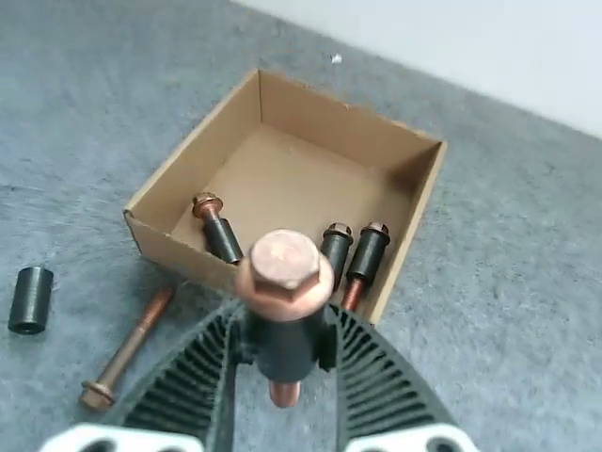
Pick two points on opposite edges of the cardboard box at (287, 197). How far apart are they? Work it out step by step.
True span ≈ 15.1 cm
Edge pixels: (172, 152), (408, 246)
Apparent span = √((408 - 172)² + (246 - 152)²) = 254 px
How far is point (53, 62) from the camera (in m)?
0.373
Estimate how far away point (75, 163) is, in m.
0.312
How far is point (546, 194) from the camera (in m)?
0.349
